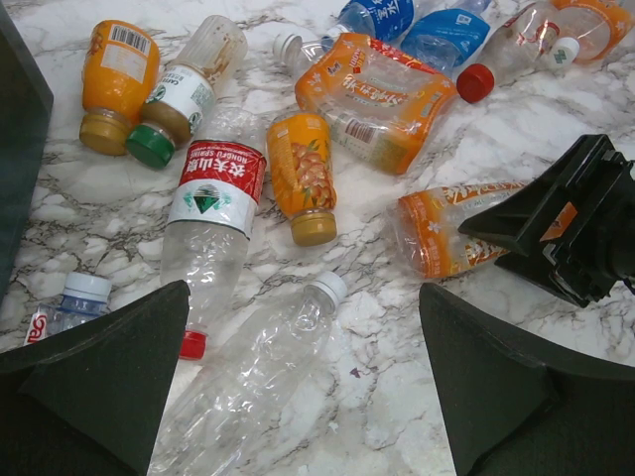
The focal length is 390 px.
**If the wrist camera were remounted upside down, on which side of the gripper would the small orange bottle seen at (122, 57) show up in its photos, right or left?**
Right.

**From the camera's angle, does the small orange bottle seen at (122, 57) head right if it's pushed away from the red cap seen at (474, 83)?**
No.

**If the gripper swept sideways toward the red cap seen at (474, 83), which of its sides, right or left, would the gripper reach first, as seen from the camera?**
Left.

